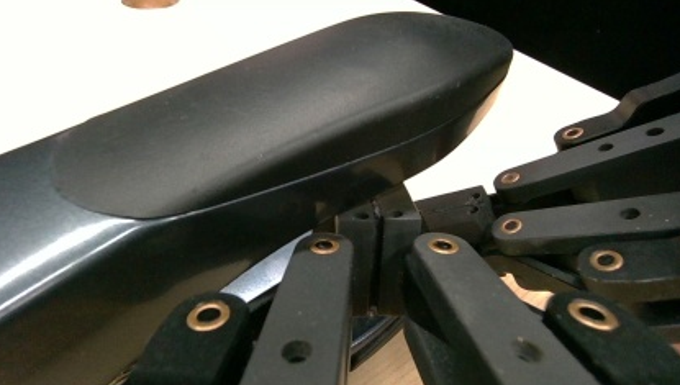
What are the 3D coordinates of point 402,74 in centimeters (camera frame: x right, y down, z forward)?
(1.2, -2.3, 6.9)

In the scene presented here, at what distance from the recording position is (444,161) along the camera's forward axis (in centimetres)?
20.1

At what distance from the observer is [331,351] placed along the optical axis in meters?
0.049

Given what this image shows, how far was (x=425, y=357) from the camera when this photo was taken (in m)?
0.071

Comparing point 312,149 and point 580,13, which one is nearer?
point 312,149

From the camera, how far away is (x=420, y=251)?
0.070 metres

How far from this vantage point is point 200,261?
0.059 metres

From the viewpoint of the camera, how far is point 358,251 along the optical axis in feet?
0.271

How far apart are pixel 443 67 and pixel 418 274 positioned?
4.2cm

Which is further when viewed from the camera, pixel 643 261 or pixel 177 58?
pixel 177 58

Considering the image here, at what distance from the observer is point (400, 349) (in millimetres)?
125

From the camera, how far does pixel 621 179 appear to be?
0.286 ft

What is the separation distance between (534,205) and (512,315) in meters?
0.058

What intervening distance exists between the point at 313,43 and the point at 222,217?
4.4 centimetres

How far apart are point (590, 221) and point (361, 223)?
49mm

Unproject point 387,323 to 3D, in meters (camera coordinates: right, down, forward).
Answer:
(0.017, 0.046, 0.124)

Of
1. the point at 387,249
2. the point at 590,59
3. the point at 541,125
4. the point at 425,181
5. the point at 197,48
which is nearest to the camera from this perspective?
the point at 387,249

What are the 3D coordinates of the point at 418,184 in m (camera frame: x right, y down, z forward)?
(0.041, -0.004, 0.186)

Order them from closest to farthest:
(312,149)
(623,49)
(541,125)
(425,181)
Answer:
(312,149), (425,181), (541,125), (623,49)

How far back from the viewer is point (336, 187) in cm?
6.6

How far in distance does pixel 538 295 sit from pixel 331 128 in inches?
4.98

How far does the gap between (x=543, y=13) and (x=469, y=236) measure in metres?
0.955

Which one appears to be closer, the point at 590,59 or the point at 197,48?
the point at 197,48
